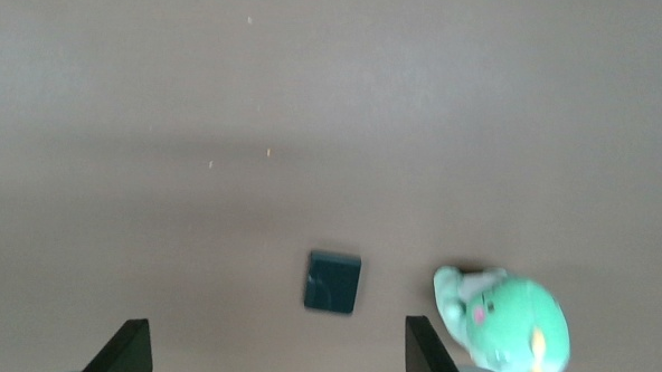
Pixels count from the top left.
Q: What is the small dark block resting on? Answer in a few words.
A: A plain grey-brown surface
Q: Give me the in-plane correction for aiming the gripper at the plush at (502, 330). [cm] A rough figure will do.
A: I'd say 22 cm to the right and 14 cm down.
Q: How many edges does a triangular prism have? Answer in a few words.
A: Nine edges
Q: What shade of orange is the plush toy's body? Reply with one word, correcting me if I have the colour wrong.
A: Turquoise
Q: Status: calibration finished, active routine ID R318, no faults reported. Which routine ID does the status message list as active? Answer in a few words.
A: Routine ID R318
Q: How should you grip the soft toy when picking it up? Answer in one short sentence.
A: Close the gripper gently around its body, since it looks soft and can squash.
